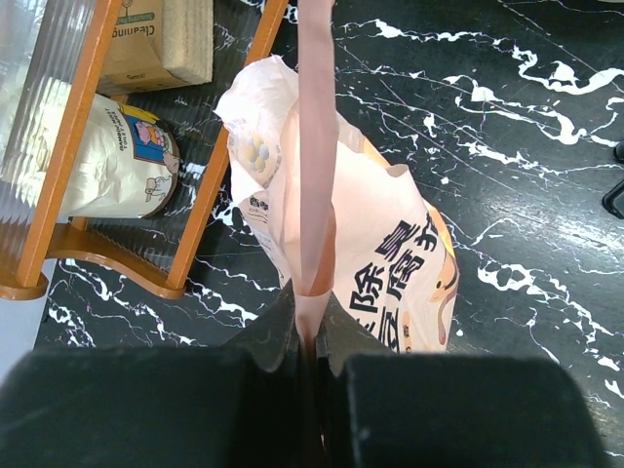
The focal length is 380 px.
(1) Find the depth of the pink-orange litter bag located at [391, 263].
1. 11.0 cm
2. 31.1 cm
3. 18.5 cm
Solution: 3
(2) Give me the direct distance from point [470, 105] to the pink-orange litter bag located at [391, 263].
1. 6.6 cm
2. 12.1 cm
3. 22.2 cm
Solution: 3
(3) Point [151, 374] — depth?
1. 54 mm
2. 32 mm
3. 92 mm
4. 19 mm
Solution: 2
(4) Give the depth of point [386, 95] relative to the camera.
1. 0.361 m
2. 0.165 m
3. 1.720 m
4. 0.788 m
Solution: 1
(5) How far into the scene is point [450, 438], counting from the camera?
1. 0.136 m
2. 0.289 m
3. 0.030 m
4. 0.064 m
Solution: 3
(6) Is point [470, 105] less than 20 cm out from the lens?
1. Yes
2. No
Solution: 2
